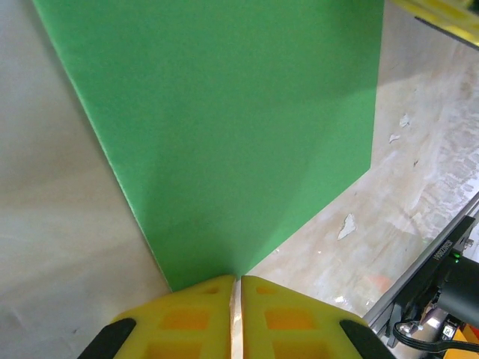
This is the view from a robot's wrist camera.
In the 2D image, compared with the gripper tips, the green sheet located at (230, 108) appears higher.
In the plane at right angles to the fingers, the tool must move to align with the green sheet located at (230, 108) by 0.2 cm left and 5.7 cm up.
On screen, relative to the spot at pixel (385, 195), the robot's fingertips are lower.
